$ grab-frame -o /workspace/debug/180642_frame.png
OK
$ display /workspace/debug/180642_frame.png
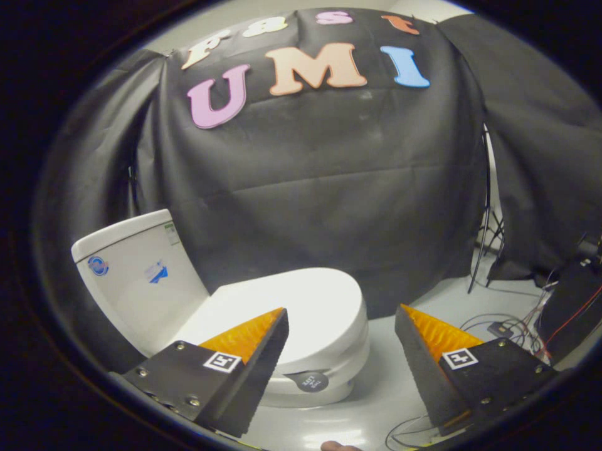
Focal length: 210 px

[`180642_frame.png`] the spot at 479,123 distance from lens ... 19.8 in.
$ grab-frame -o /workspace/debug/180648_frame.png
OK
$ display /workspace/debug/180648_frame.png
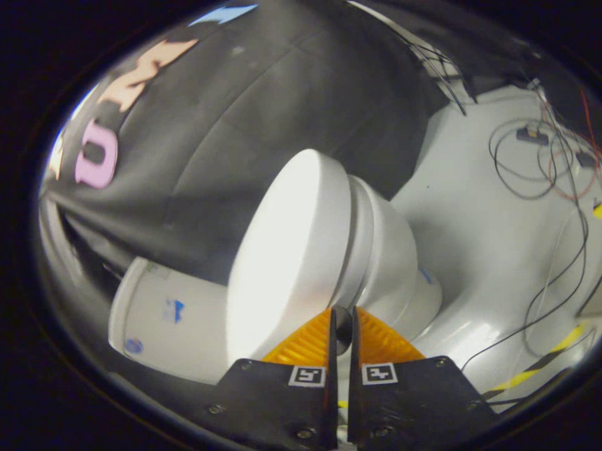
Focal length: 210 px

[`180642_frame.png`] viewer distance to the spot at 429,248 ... 27.3 in.
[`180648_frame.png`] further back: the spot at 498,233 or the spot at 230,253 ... The spot at 230,253.
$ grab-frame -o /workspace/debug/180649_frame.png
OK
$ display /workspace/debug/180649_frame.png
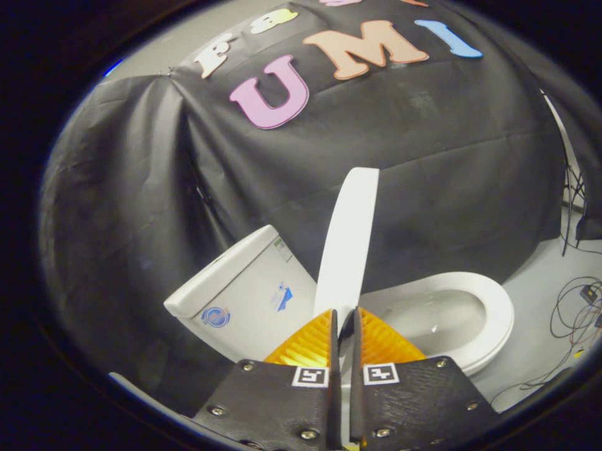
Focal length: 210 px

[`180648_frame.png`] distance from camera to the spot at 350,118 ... 21.9 in.
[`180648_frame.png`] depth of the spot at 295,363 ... 3.0 in.
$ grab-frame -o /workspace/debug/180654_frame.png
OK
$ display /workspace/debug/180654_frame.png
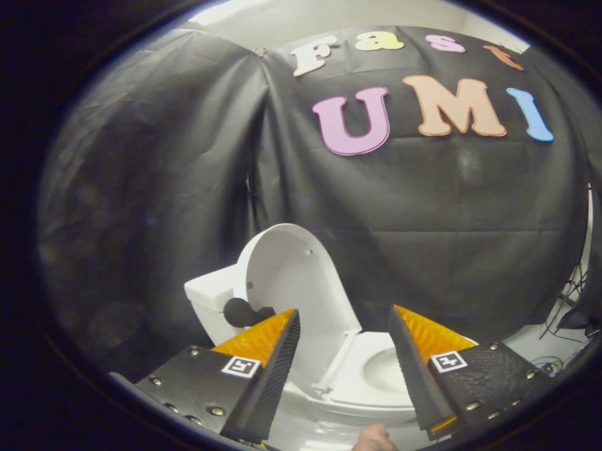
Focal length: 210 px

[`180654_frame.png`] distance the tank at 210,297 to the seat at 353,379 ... 14.5 in.
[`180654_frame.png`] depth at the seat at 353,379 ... 12.8 in.
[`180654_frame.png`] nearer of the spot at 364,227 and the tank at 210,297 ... The tank at 210,297.
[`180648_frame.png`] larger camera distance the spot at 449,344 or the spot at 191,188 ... The spot at 191,188.
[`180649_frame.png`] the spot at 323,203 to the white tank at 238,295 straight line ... 20.0 in.
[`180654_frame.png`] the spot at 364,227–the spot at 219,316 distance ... 24.4 in.
